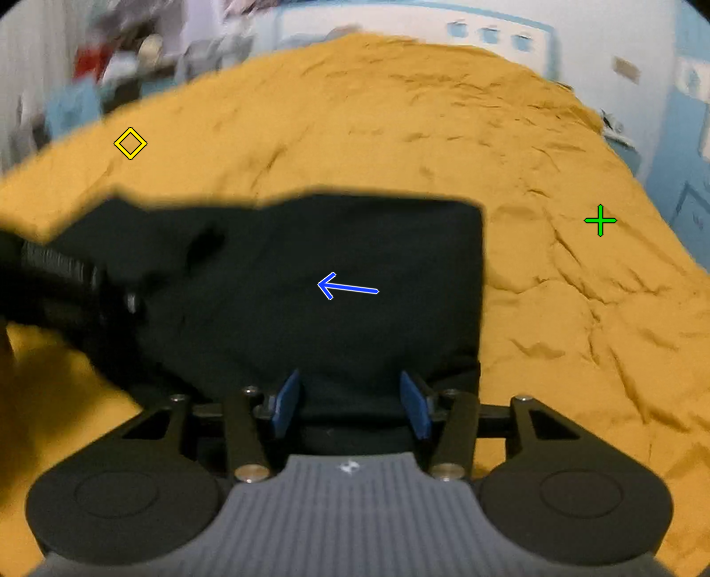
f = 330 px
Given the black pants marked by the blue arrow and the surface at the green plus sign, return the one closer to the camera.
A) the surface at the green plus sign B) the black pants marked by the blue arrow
B
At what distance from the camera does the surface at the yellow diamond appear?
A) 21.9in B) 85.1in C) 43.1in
A
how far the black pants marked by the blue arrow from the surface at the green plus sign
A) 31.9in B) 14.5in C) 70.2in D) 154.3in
B
